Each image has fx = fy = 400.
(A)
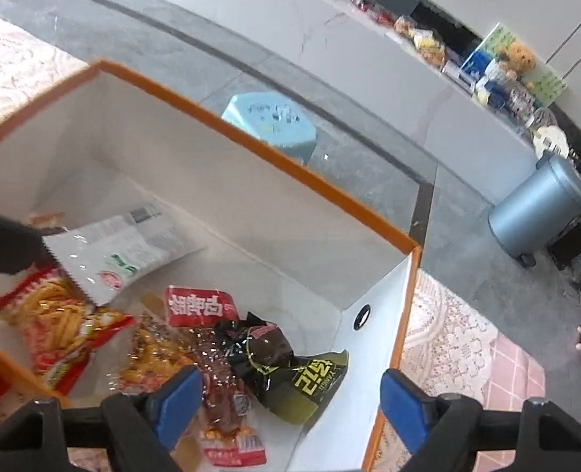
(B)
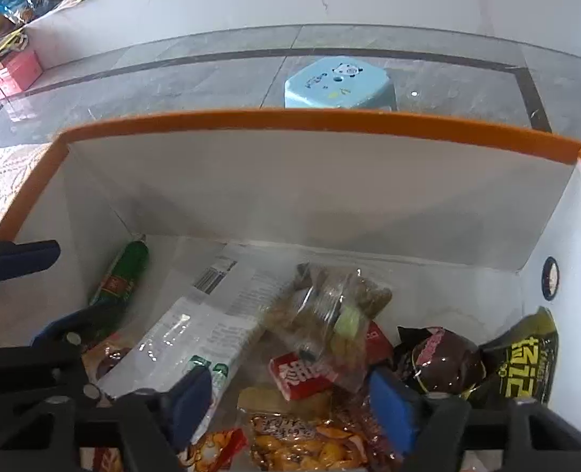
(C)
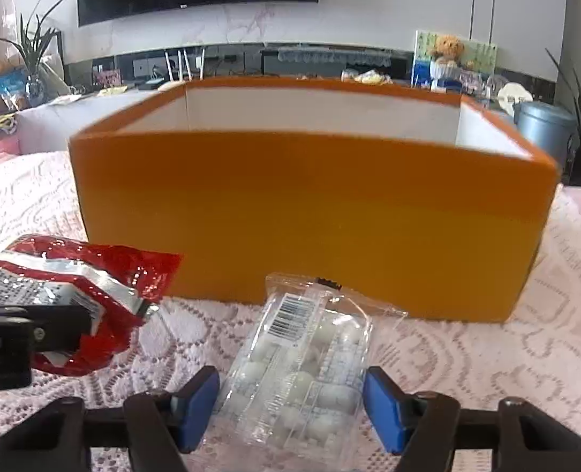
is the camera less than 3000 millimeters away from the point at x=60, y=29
yes
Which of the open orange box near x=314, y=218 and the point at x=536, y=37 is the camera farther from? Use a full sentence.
As for the open orange box near x=314, y=218 and the point at x=536, y=37, the farther away is the point at x=536, y=37.
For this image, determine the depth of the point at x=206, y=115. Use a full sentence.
The camera sees the point at x=206, y=115 at a depth of 403 millimeters.
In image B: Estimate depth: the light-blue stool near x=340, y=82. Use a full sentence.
From the lens, the light-blue stool near x=340, y=82 is about 826 millimeters away.
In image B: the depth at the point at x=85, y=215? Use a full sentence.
The camera's distance to the point at x=85, y=215 comes out to 245 millimeters.
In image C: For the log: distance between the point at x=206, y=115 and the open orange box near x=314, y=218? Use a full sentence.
Going straight from the point at x=206, y=115 to the open orange box near x=314, y=218 covers 240 millimeters.
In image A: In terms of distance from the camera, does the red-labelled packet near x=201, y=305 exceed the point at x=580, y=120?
no
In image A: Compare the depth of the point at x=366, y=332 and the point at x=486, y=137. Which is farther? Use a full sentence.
Of the point at x=366, y=332 and the point at x=486, y=137, the more distant from the viewpoint is the point at x=486, y=137.
